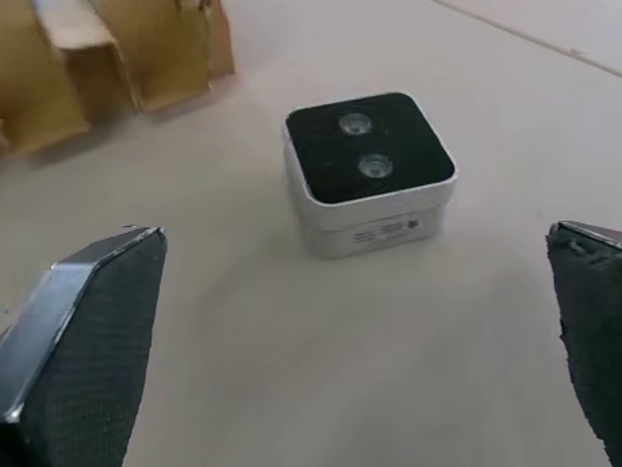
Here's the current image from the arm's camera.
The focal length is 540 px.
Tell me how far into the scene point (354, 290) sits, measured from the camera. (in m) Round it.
Approximately 0.14 m
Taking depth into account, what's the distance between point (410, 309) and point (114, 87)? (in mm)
Approximately 121 mm
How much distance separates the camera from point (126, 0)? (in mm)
Approximately 172 mm
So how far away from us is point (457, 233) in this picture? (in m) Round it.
Approximately 0.15 m
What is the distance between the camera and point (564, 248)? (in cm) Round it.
Approximately 9 cm
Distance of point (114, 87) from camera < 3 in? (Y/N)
N
